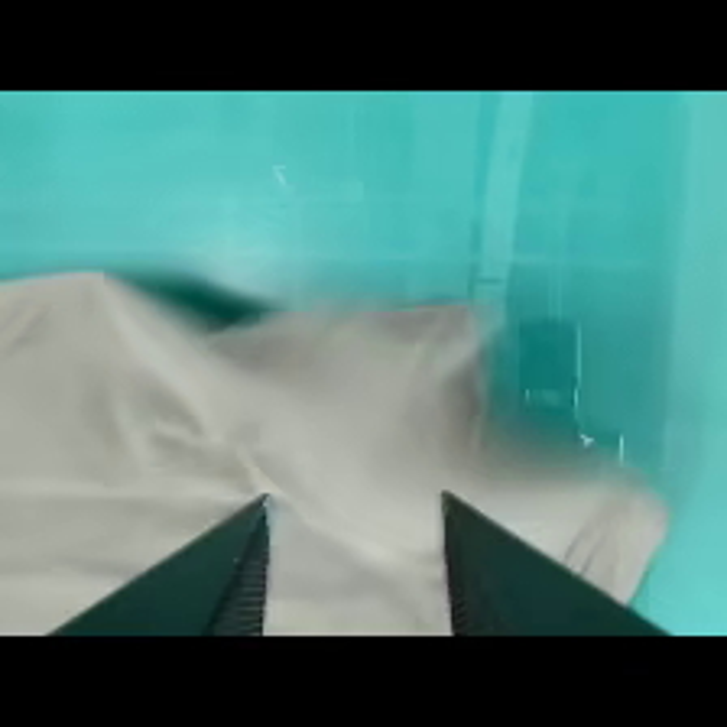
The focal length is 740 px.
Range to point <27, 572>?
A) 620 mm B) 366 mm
B
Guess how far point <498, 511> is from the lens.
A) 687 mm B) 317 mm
B
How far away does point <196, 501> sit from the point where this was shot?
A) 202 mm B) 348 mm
B
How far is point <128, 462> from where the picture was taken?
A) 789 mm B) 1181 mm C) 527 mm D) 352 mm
D
